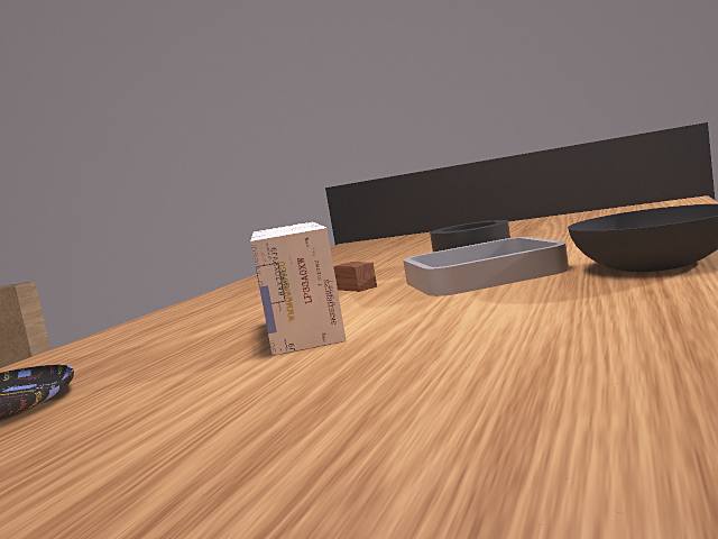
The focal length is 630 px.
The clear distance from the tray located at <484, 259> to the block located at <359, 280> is 4 cm.
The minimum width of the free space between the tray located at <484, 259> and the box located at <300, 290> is 11 cm.
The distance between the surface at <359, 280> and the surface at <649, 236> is 34 cm.
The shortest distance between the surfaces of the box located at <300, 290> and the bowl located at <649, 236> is 25 cm.
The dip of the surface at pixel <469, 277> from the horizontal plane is 90 degrees.
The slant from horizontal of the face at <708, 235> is 65 degrees.
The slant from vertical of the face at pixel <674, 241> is 26 degrees.
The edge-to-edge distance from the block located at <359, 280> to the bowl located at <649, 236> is 24 cm.
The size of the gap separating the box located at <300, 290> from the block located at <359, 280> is 11 cm.
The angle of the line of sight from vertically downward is 83 degrees.
